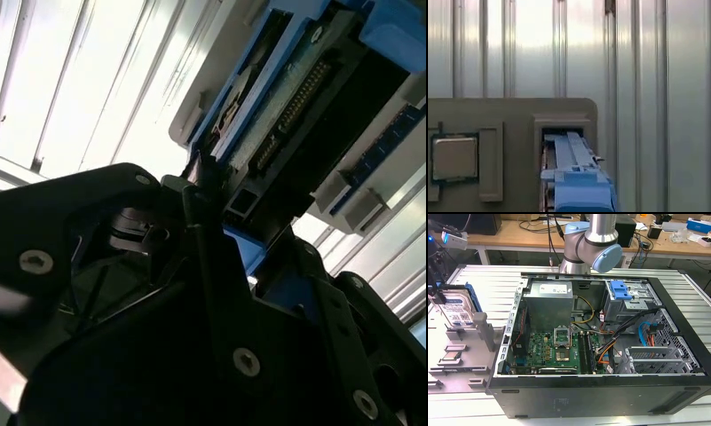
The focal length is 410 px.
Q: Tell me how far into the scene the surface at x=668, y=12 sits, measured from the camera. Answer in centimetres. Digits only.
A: 32.2
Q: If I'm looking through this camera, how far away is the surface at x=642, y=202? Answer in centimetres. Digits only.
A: 32.8
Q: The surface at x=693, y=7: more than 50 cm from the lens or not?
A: no
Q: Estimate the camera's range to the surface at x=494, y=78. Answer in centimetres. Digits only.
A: 31.5
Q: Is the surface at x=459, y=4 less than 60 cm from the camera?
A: yes
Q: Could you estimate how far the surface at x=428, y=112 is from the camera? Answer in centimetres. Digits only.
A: 30.3
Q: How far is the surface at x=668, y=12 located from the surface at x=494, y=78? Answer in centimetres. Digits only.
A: 14.7
